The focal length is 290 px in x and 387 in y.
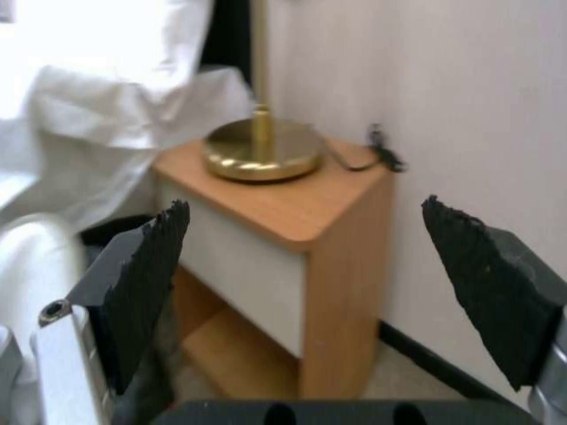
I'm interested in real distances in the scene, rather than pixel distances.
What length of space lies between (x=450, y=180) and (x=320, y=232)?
386mm

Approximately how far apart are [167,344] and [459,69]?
0.863 meters

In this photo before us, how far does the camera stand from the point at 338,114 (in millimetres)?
734

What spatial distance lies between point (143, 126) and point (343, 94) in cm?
45.3

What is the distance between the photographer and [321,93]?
2.456 feet

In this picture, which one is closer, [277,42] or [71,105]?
[71,105]

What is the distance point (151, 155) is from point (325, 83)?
437 millimetres

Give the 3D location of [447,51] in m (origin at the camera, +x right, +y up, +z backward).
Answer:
(0.304, 0.229, -0.539)

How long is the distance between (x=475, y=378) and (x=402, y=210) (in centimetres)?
34.1

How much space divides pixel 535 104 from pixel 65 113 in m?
0.732

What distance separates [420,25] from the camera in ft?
1.829

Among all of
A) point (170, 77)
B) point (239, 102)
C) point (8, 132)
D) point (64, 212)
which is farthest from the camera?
point (239, 102)

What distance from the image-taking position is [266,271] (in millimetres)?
424

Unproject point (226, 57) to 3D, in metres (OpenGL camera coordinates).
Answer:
(-0.168, 0.335, -0.820)

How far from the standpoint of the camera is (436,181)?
61.8cm

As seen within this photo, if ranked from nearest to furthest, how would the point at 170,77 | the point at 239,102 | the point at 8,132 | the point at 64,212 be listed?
the point at 8,132, the point at 64,212, the point at 170,77, the point at 239,102

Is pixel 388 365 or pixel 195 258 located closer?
pixel 195 258

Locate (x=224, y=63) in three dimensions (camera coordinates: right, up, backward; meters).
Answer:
(-0.175, 0.324, -0.824)

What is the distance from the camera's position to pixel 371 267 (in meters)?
0.549

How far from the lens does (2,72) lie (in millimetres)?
358

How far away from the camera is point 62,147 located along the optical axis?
0.435m

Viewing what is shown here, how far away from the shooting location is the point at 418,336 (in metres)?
0.755

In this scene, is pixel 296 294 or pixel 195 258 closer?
pixel 296 294
